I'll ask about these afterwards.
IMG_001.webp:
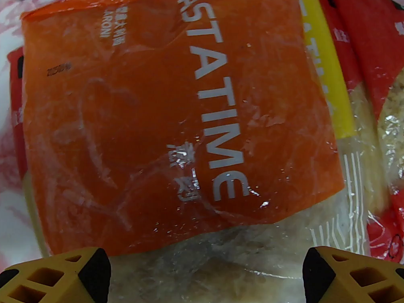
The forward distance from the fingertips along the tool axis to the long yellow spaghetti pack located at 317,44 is 10.5 cm.
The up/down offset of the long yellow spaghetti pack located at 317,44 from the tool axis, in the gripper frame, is 6.0 cm up.
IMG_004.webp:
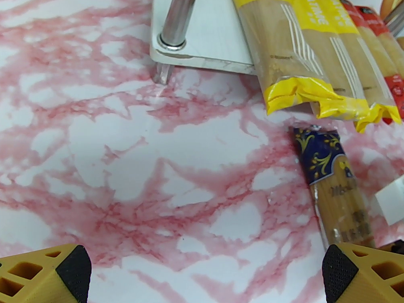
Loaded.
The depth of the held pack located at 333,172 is 30.4 cm.
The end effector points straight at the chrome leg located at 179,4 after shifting 0.8 cm to the left and 8.2 cm up.
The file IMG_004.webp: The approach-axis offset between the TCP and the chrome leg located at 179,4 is 18.2 cm.
